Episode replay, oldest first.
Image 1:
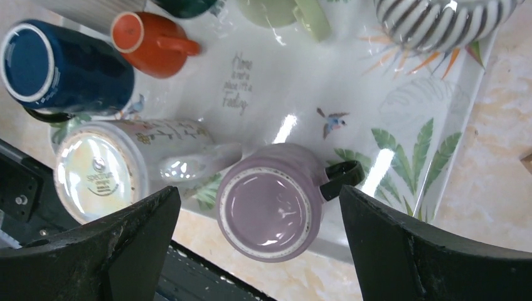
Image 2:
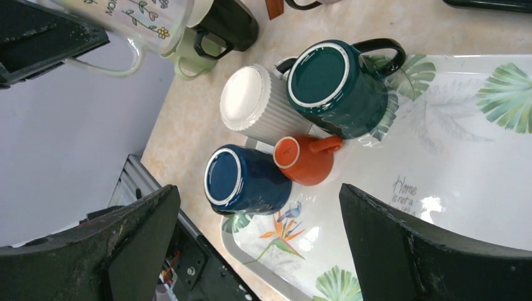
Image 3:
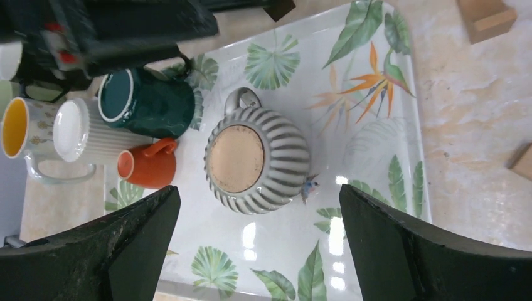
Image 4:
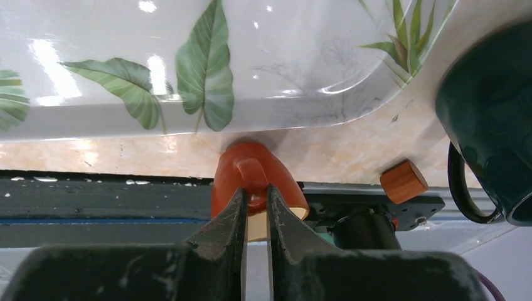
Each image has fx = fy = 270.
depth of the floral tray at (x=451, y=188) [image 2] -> Close to 25.2 cm.
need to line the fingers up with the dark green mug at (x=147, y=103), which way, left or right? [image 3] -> Left, as far as I can tell.
